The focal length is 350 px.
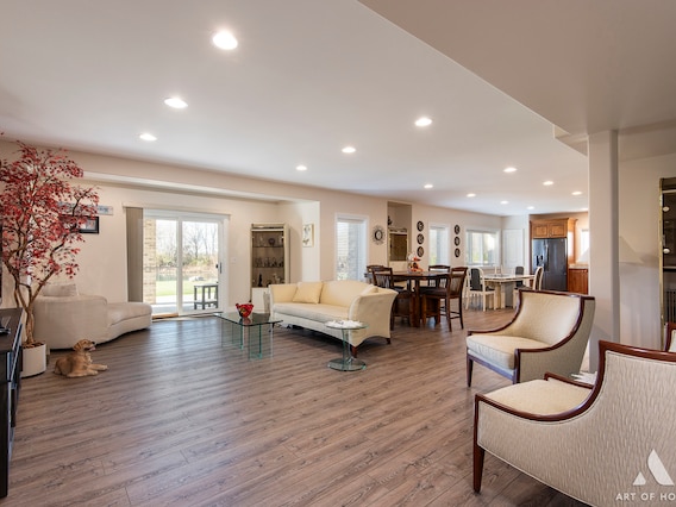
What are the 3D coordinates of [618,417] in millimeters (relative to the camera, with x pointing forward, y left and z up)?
(1360, -1047, -614)

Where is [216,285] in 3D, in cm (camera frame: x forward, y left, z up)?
(706, 252, -65)

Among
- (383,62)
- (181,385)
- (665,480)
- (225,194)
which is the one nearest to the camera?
(665,480)

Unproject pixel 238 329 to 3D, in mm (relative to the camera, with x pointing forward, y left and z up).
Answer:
(4938, 1436, -1085)

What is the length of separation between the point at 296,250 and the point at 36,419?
5.48 metres

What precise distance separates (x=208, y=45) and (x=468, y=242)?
34.7 ft

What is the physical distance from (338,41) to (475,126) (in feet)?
6.83

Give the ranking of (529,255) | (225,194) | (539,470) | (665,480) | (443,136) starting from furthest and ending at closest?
1. (529,255)
2. (225,194)
3. (443,136)
4. (539,470)
5. (665,480)

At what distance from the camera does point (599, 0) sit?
156 cm

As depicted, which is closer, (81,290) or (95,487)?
(95,487)

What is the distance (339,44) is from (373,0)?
780 mm

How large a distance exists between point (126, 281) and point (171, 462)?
4.70 m

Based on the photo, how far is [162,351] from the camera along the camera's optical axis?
14.3ft

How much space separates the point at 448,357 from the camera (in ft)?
14.1

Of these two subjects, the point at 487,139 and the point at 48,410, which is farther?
the point at 487,139

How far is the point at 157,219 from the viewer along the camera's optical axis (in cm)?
638

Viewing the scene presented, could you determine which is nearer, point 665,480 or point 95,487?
point 665,480

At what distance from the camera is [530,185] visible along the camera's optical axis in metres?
6.81

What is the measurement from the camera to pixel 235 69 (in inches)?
98.2

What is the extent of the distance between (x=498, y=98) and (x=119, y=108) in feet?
11.1

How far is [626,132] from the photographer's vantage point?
3.36 m

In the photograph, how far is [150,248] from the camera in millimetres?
6284

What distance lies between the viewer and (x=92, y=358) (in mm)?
4060
